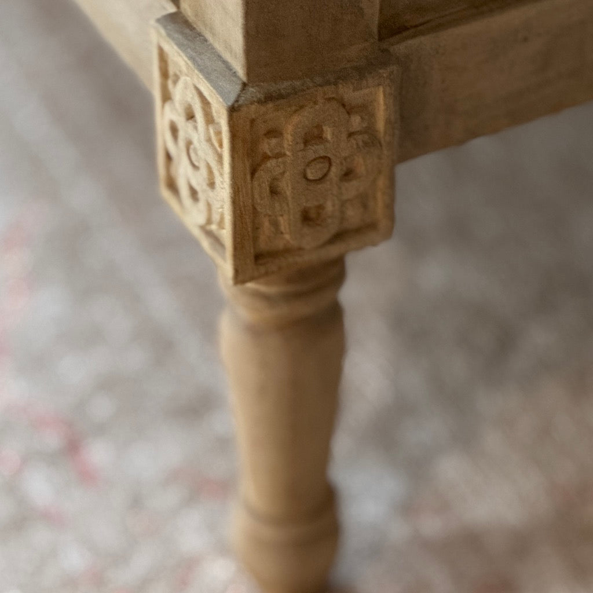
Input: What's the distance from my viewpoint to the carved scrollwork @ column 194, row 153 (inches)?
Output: That's 25.6 inches.
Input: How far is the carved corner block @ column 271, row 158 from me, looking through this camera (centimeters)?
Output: I'd say 61.5 centimeters.
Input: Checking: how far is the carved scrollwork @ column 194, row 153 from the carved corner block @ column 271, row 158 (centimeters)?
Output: It's about 4.5 centimeters.
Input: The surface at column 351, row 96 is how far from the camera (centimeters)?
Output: Somewhere near 61.6 centimeters.
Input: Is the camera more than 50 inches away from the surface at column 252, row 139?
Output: No
